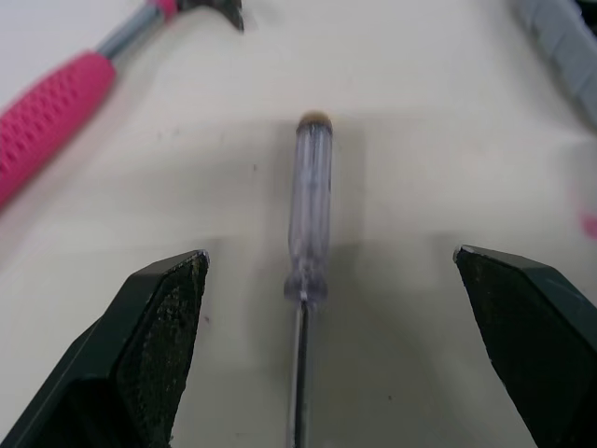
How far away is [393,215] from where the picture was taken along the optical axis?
11.9cm

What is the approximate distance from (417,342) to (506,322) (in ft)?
0.09

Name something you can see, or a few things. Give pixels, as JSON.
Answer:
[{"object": "clear-handled screwdriver", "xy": [309, 209]}]

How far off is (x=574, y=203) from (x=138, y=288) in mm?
134

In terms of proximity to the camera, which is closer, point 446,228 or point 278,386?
point 278,386

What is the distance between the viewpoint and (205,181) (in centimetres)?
12.4

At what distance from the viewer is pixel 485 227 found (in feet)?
0.38

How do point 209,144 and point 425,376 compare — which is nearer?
point 425,376

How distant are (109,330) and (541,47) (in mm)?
185

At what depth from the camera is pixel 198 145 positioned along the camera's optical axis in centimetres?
13.1

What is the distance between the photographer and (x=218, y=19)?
6.35 inches

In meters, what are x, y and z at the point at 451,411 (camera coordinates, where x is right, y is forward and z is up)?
(0.037, 0.089, -0.045)

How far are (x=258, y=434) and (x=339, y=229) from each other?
61 millimetres

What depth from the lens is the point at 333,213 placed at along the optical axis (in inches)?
4.67

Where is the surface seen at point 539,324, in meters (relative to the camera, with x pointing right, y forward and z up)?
(0.044, 0.067, -0.018)

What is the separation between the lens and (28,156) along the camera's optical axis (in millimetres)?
117

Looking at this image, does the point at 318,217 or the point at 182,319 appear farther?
the point at 318,217

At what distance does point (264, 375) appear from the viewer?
9.4cm
